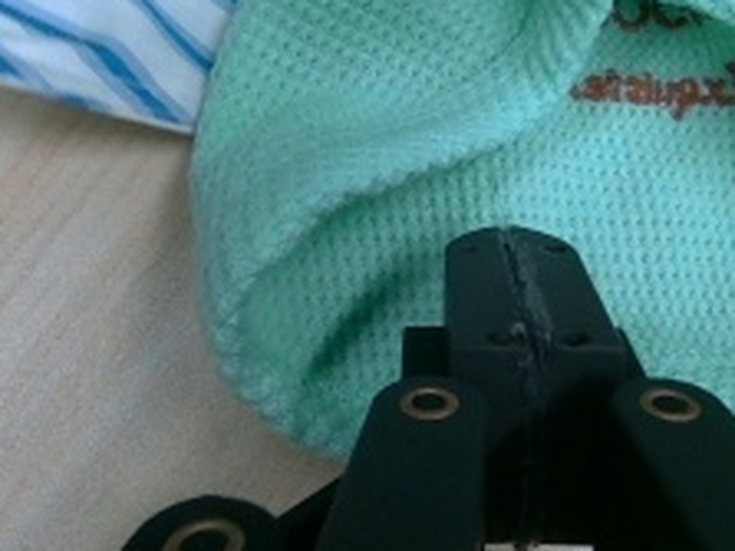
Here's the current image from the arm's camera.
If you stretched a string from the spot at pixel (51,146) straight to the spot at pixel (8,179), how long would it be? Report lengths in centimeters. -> 0.8 cm.
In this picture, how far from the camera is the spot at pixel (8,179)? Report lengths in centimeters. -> 11.6 cm.
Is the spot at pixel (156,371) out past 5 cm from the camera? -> Yes.
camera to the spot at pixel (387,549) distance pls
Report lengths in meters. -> 0.052 m.
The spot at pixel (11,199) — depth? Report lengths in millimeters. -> 116 mm.
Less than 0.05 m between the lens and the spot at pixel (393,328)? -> No.
